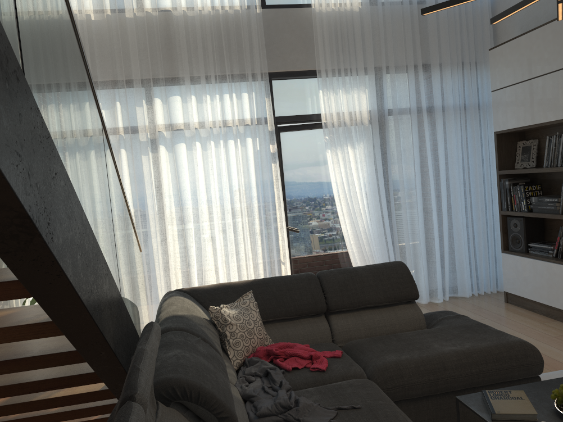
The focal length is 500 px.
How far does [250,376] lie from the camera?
8.23ft

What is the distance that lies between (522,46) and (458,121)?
99 centimetres

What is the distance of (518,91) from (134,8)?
141 inches

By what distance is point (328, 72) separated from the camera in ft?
15.9

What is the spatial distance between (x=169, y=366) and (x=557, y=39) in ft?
12.6

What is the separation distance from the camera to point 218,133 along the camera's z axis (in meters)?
4.71

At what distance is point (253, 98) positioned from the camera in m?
4.75

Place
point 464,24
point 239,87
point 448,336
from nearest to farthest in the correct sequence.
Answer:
point 448,336 → point 239,87 → point 464,24

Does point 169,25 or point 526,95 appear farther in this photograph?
point 169,25

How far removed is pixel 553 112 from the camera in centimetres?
406

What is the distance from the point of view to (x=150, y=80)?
4554mm

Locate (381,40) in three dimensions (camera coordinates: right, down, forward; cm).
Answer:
(98, -167, 490)

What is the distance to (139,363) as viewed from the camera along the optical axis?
4.07 ft

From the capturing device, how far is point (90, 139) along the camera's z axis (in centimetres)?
184

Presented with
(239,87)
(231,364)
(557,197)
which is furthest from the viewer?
(239,87)

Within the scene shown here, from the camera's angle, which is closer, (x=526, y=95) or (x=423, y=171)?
(x=526, y=95)

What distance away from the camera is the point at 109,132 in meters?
4.48

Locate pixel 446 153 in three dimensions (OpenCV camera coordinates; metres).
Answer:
(1.73, -0.60, 5.20)

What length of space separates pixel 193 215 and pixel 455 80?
2.99 metres

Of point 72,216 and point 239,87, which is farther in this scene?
point 239,87

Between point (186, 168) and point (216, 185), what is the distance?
1.06 ft

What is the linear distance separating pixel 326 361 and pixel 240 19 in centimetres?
345

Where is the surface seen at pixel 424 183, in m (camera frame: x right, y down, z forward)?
(1.47, -0.28, 5.14)
